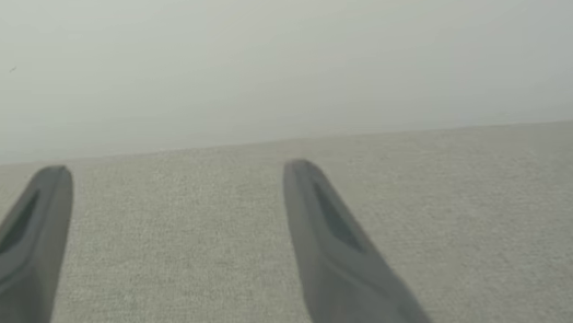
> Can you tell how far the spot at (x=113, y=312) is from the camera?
around 286 millimetres
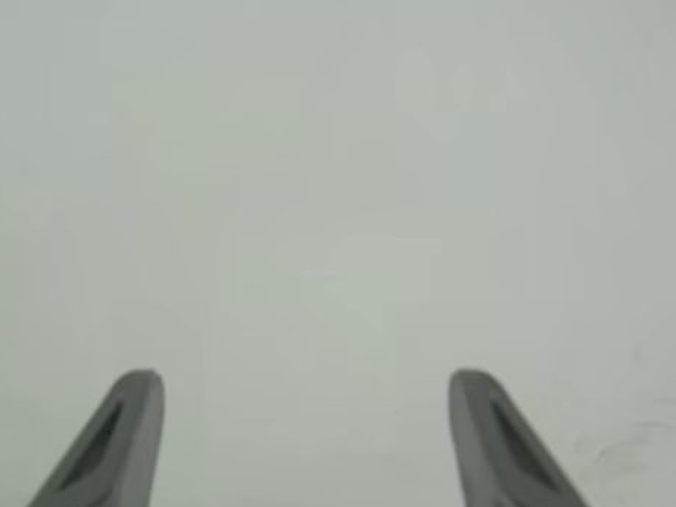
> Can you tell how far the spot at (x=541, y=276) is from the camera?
around 560 millimetres
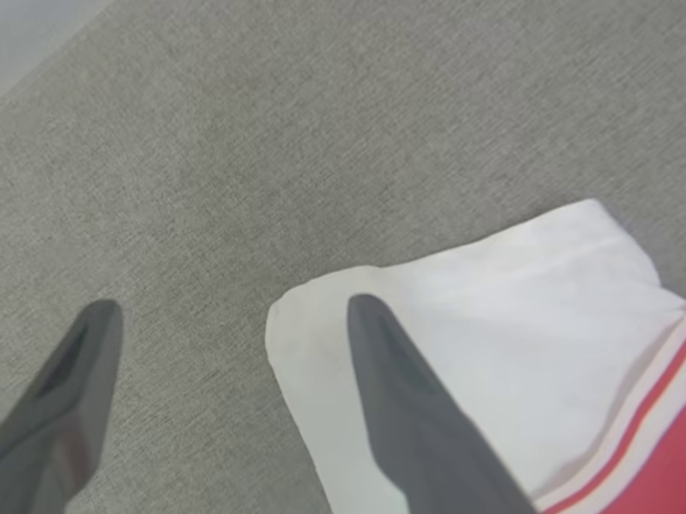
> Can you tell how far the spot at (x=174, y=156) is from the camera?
around 231 millimetres
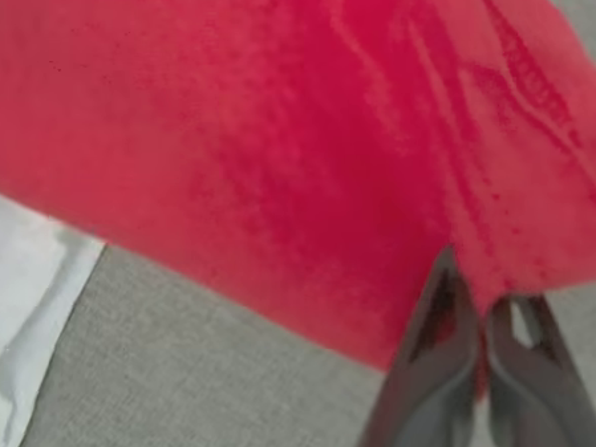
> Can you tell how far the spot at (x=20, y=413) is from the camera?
around 246 millimetres
